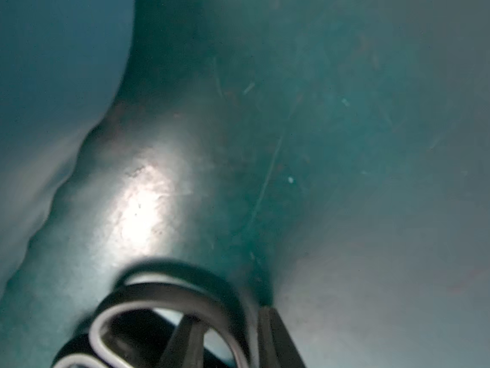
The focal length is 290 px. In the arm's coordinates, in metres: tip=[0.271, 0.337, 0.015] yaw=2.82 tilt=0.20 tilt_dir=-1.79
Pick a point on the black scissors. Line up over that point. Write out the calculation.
Black scissors: at (159, 295)
Where the gripper would land: (216, 331)
Gap right in the picture ≈ -0.018 m
Gap up in the picture ≈ 0.014 m
Picture right, in the arm's axes = (cos(yaw), sin(yaw)) = (cos(2.82), sin(2.82)) = (-0.949, 0.316)
Picture up, in the arm's axes = (-sin(yaw), cos(yaw)) = (-0.316, -0.949)
Move = gap right × picture right + gap up × picture up = -0.018 × (-0.949, 0.316) + 0.014 × (-0.316, -0.949) = (0.013, -0.019) m
Target = tip + move = (0.271, 0.337) + (0.013, -0.019) = (0.284, 0.318) m
Distance to move = √(0.013² + (-0.019)²) = 0.023 m
Lined up already (within 0.02 m)? 0.023 ≥ 0.02, so no
